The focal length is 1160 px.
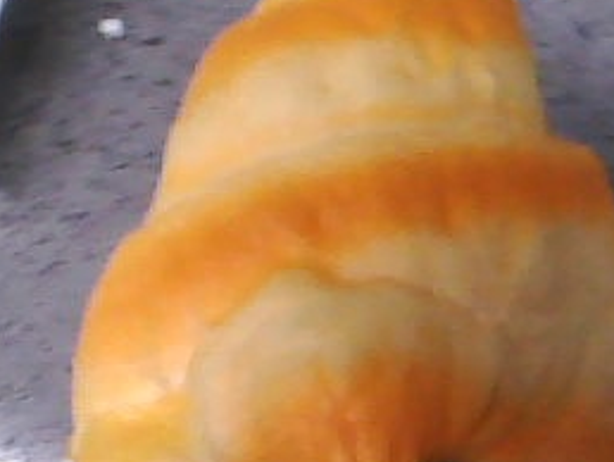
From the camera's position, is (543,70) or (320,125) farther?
(543,70)

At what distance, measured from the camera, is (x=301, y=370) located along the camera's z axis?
0.366 ft

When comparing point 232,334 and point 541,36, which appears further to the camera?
point 541,36

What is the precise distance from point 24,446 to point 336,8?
175 millimetres

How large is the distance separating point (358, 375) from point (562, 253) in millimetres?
32

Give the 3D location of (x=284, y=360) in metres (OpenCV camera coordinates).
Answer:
(-0.002, 0.013, 0.113)

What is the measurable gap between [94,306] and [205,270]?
15 mm

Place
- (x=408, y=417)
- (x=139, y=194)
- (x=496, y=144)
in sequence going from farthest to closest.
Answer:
(x=139, y=194) > (x=496, y=144) > (x=408, y=417)

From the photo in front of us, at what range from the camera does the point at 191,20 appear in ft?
0.962

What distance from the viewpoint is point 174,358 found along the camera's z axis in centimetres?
12.1

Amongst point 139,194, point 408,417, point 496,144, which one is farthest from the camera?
point 139,194

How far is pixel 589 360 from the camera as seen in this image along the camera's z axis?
5.01 inches

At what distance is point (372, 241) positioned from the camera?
121 millimetres

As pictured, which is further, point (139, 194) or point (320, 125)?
point (139, 194)

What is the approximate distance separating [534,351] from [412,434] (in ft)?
0.066

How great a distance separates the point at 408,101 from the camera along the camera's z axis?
13.3 centimetres

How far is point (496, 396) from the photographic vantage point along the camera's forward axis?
4.69 inches

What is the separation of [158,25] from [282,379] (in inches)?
7.70

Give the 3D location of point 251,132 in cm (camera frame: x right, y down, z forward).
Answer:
(-0.6, -1.1, 13.3)

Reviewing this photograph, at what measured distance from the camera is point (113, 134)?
289mm

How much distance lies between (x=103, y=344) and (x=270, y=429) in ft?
0.082

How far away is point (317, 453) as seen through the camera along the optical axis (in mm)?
108

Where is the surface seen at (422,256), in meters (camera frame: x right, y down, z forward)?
(0.012, 0.003, 0.122)
